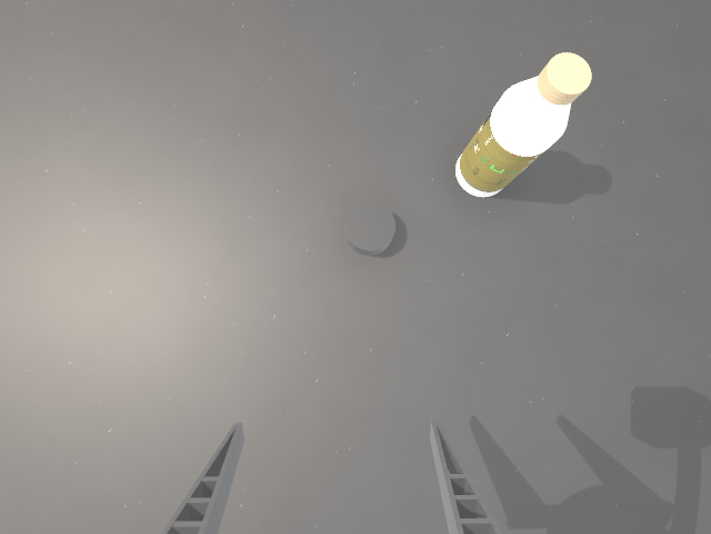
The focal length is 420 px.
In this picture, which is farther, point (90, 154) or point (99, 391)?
point (90, 154)

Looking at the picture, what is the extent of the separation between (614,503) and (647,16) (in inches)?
20.50

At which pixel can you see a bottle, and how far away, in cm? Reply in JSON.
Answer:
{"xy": [522, 126], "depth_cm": 30.8}

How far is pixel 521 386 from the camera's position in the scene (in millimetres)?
402

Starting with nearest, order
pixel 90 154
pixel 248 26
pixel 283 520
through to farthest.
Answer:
pixel 283 520 → pixel 90 154 → pixel 248 26

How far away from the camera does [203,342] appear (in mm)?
393

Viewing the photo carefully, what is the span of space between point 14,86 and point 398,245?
1.382 ft

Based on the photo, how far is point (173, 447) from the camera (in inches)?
14.84

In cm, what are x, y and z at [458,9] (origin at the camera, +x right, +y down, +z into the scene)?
(11.5, -28.7, 46.7)

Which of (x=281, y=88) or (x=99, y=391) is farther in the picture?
(x=281, y=88)

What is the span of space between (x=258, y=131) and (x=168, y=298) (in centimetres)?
18.9

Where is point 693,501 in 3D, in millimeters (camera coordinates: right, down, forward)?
(317, 219, 392)

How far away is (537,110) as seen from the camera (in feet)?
0.969

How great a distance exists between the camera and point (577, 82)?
0.273 m

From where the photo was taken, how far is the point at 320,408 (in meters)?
0.389

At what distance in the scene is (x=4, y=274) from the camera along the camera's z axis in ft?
1.294

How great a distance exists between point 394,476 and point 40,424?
12.66 inches

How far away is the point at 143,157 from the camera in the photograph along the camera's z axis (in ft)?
1.379
